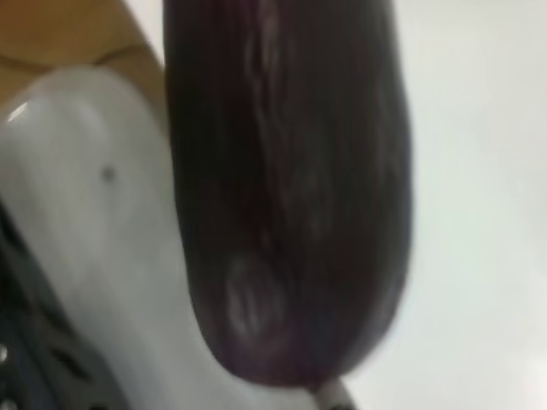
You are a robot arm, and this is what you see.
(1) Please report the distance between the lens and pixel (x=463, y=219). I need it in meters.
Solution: 0.385 meters
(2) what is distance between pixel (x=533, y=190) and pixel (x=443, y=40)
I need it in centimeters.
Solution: 7.8 centimeters
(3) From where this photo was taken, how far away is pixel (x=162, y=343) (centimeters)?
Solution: 59.7 centimeters
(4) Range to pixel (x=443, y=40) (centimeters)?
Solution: 38.8 centimeters
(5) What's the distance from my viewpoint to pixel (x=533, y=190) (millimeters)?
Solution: 376 millimeters
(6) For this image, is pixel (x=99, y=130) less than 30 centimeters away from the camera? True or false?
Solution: false
